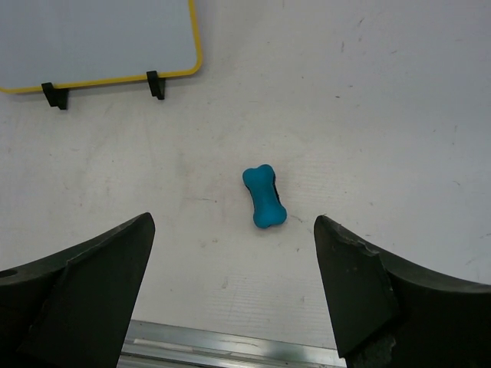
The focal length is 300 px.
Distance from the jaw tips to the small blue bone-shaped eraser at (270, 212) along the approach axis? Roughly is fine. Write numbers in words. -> one hundred fifteen millimetres
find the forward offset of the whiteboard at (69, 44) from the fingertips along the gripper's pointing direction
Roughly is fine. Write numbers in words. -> two hundred ninety-nine millimetres
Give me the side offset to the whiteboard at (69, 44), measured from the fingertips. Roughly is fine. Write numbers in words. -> two hundred twenty-one millimetres left
